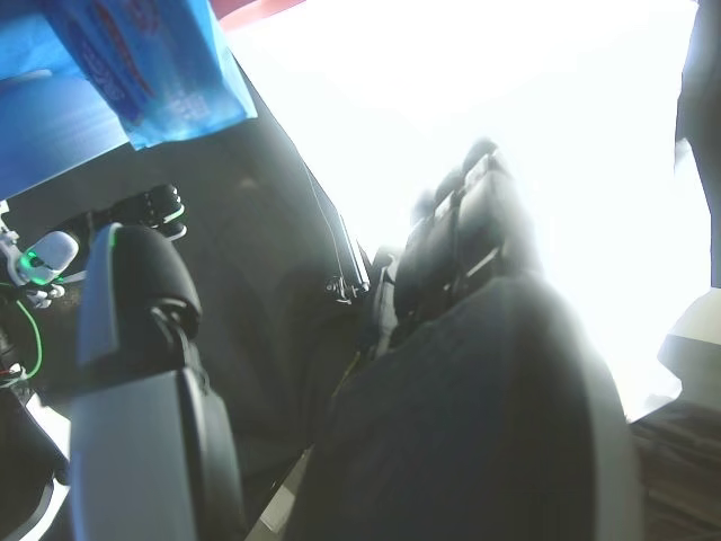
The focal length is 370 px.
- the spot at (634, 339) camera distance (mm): 466
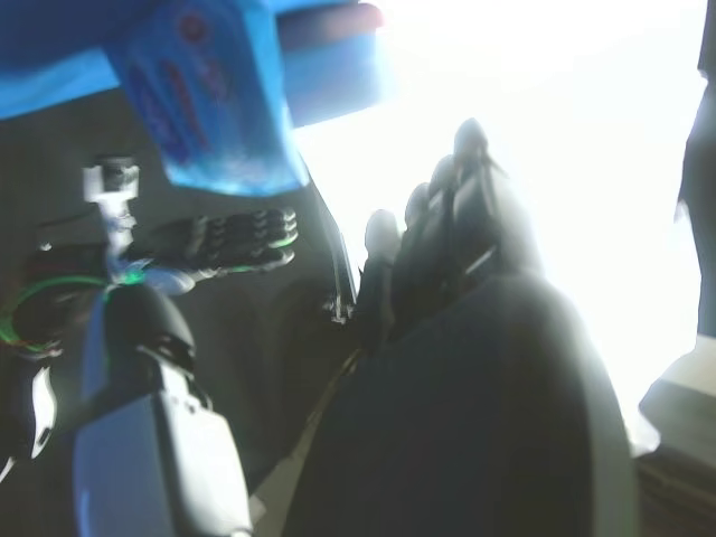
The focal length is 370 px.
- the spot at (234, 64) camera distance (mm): 128
